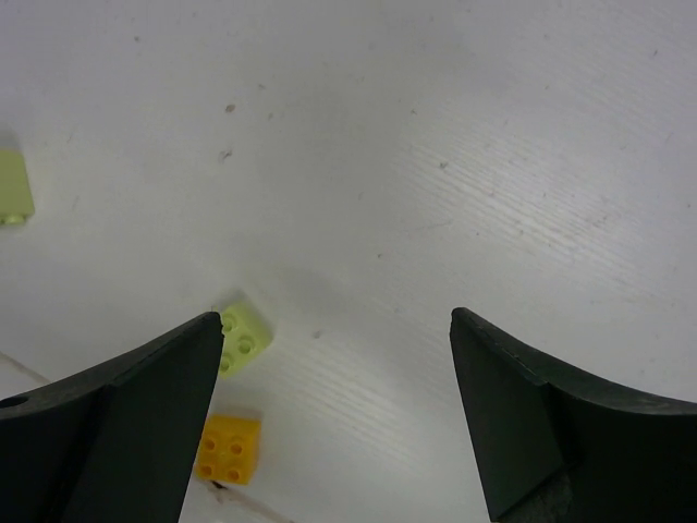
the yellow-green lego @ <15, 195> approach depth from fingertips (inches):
4.5
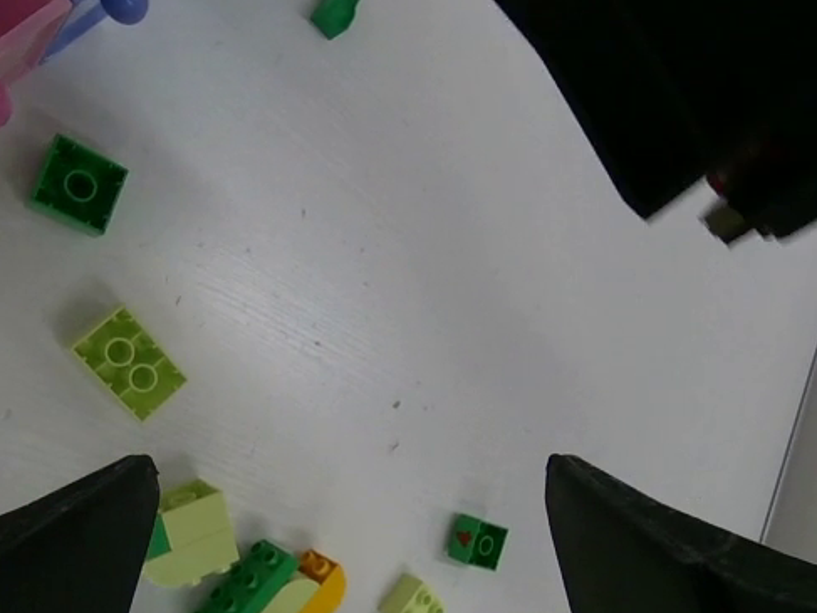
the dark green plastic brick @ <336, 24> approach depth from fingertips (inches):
11.8
